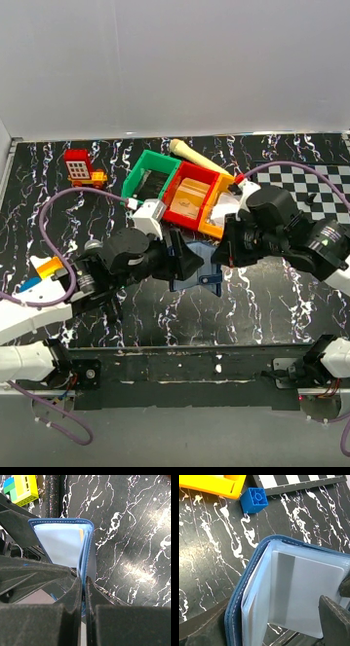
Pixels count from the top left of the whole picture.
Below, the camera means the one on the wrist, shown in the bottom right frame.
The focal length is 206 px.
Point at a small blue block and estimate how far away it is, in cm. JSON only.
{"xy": [254, 499], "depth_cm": 36.3}
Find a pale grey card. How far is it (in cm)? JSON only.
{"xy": [306, 587], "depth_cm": 15.5}
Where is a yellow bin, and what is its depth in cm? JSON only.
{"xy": [202, 482], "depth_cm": 30.8}
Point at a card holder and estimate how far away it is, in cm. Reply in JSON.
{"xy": [291, 589], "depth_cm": 16.0}
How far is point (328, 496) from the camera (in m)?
0.553
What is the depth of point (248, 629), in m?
0.114
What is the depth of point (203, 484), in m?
0.310
